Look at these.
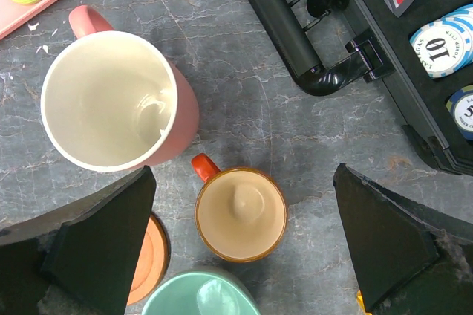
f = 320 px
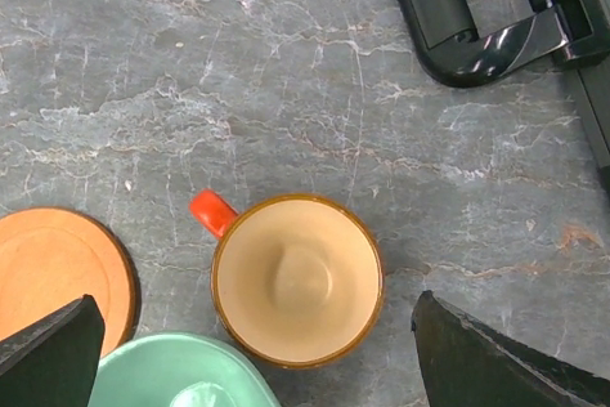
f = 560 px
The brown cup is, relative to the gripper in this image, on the right.
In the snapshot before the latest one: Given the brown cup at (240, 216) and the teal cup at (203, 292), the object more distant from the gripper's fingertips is the teal cup.
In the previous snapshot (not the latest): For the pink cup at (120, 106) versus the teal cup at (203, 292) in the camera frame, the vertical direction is up.
